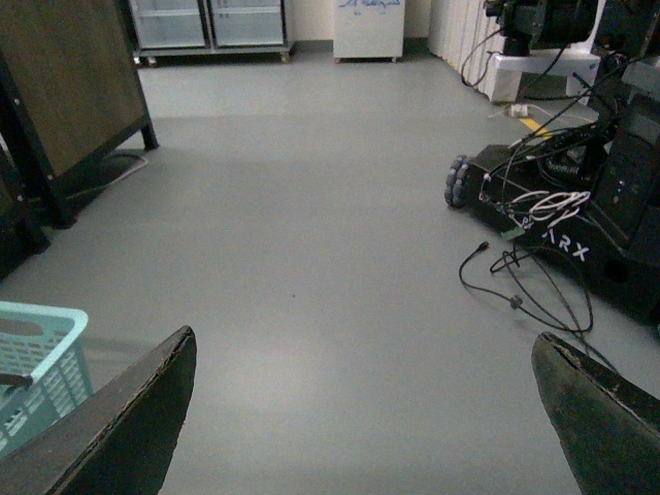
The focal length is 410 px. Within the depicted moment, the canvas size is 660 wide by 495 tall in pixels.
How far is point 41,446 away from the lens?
0.063 m

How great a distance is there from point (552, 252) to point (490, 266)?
0.141 meters

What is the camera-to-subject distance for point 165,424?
3.28 inches

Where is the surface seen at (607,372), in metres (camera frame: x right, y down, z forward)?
(0.056, 0.024, 0.082)

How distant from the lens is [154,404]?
0.078m

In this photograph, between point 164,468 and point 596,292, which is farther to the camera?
point 596,292

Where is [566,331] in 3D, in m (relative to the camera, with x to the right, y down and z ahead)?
(0.476, 0.159, 0.820)

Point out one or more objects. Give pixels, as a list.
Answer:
- teal basket (41,315)
- dark wooden cabinet (72,72)

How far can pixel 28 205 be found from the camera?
1.100 meters

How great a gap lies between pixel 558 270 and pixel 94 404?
108.2cm

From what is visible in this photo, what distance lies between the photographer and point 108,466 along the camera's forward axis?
0.067 metres

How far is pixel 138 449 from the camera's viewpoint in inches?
2.94

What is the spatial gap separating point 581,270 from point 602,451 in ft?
3.141

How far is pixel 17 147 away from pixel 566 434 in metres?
1.389

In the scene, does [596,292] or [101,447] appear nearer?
[101,447]

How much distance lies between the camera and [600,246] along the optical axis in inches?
33.24

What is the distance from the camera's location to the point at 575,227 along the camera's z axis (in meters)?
0.884

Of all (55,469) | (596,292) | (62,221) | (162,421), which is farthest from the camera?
(62,221)
